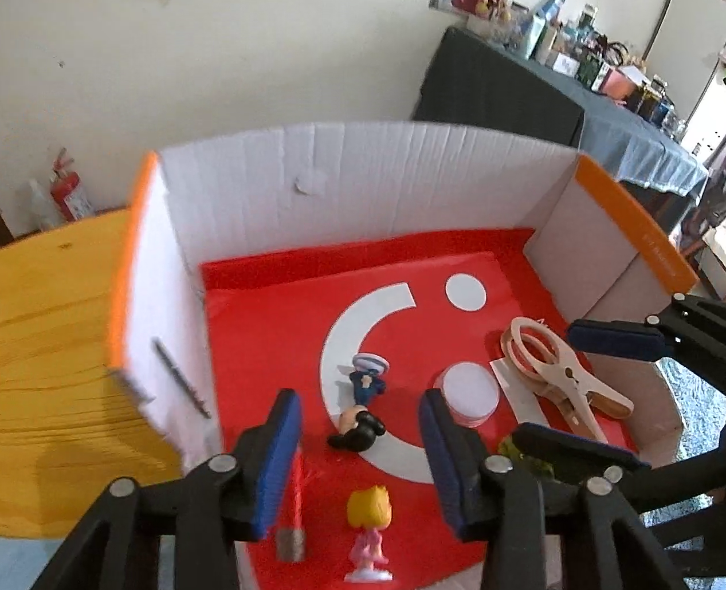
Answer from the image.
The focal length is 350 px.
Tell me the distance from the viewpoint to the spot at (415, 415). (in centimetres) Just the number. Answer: 19.4
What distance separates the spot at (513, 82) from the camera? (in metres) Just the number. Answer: 0.803
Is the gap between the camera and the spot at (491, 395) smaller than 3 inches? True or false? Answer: false
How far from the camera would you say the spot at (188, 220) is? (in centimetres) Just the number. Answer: 17.3
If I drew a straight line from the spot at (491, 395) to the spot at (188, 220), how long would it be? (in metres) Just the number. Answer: 0.202
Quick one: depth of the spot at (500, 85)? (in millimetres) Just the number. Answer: 850
